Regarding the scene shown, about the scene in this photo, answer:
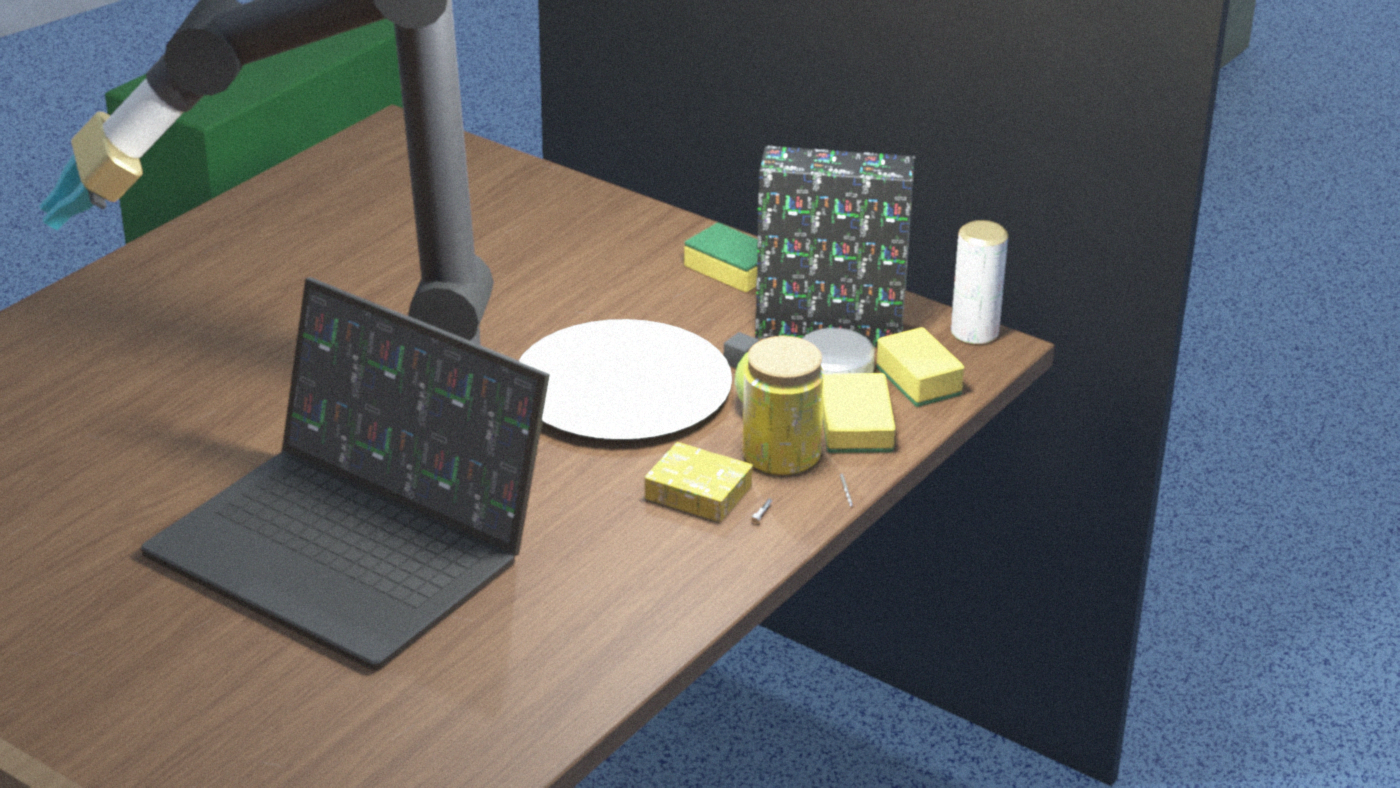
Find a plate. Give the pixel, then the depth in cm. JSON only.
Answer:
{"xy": [629, 378], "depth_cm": 259.7}

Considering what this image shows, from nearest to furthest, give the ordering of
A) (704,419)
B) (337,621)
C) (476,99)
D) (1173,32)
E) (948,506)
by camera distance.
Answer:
(337,621), (704,419), (1173,32), (948,506), (476,99)

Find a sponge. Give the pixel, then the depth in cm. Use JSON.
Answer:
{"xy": [920, 367], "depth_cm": 255.8}

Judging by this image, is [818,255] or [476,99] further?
[476,99]

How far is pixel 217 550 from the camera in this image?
2316mm

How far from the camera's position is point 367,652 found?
7.182 feet

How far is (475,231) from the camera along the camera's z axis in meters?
2.874

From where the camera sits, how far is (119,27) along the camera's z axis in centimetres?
548.1

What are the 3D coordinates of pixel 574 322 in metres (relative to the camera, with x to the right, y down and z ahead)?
(-0.143, -0.081, 2.701)

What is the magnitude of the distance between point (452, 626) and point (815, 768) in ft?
4.171

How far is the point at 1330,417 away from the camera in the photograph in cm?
418.1

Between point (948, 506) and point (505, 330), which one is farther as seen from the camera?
point (948, 506)

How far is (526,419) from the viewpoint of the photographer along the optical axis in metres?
2.278

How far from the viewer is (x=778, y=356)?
95.01 inches

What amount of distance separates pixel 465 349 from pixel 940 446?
53.2cm

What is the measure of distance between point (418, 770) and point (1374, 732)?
74.08 inches

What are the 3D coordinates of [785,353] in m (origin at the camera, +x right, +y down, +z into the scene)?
(0.087, -0.041, 2.418)

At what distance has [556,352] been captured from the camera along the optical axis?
8.614 ft

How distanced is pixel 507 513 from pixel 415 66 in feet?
1.470
